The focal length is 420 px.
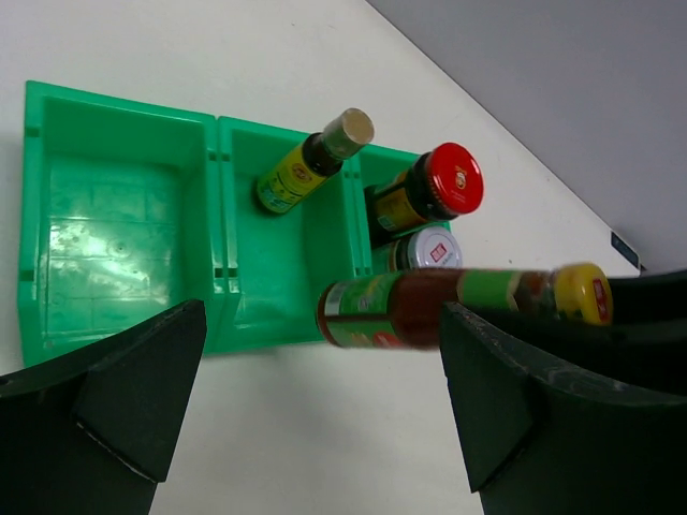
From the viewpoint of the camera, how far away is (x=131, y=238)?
34.4 centimetres

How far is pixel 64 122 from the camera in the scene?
0.284 metres

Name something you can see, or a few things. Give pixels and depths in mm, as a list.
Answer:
- held bottle (429, 306): 231 mm
- bin (118, 215): 342 mm

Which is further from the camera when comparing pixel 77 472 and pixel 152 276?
pixel 152 276

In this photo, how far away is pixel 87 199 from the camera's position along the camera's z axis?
0.331 metres

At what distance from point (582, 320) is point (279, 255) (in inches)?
11.24

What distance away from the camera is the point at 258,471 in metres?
0.361

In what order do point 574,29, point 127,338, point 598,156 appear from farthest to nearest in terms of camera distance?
point 598,156 > point 574,29 > point 127,338

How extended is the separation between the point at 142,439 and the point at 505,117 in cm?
70.0

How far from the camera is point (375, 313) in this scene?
262 mm

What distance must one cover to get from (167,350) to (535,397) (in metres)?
0.093

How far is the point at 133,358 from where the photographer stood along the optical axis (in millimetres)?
97

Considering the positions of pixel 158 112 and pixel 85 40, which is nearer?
pixel 158 112

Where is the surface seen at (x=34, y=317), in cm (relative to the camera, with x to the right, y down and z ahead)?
(-17.7, 3.3, 24.5)

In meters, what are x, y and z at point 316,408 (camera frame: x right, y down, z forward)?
(-0.018, 0.140, 0.403)

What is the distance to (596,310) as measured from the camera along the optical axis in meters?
0.181

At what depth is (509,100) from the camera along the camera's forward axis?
63.4 cm

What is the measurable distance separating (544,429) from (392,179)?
35.8 cm
